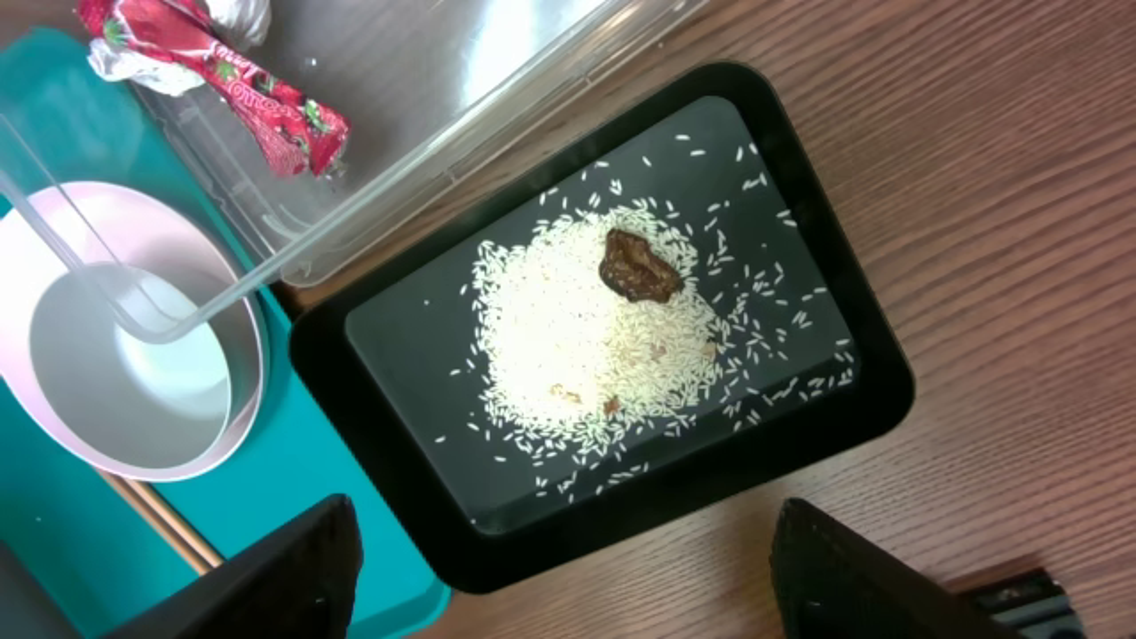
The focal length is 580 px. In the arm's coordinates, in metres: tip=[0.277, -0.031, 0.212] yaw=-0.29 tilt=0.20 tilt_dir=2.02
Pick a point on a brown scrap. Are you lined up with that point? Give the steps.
Brown scrap: pixel (641, 263)
Spot straight below the gripper: (620, 281)
Gap right in the image ~ 0.009 m
Gap up in the image ~ 0.007 m
Image right, in the arm's axes = (cos(yaw), sin(yaw)) = (cos(-0.29), sin(-0.29)) = (0.958, -0.286)
Image up, in the arm's axes = (-sin(yaw), cos(yaw)) = (0.286, 0.958)
Move = gap right * image right + gap up * image up = 0.009 * (0.958, -0.286) + 0.007 * (0.286, 0.958) = (0.011, 0.004) m
Target = tip + move = (0.277, -0.031) + (0.011, 0.004) = (0.288, -0.027) m
Distance to move = sqrt(0.011**2 + 0.004**2) = 0.012 m
Lined up (within 0.02 m)? 0.012 < 0.02, so yes
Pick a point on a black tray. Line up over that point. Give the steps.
Black tray: pixel (835, 384)
Spot straight below the gripper: (620, 281)
Gap right in the image ~ 0.113 m
Gap up in the image ~ -0.057 m
Image right, in the arm's axes = (cos(yaw), sin(yaw)) = (cos(-0.29), sin(-0.29)) = (0.958, -0.286)
Image up, in the arm's axes = (-sin(yaw), cos(yaw)) = (0.286, 0.958)
Move = gap right * image right + gap up * image up = 0.113 * (0.958, -0.286) + (-0.057) * (0.286, 0.958) = (0.092, -0.087) m
Target = tip + move = (0.277, -0.031) + (0.092, -0.087) = (0.369, -0.118) m
Distance to move = sqrt(0.092**2 + (-0.087)**2) = 0.127 m
Lined up before moving (within 0.02 m)? 0.127 >= 0.02, so no
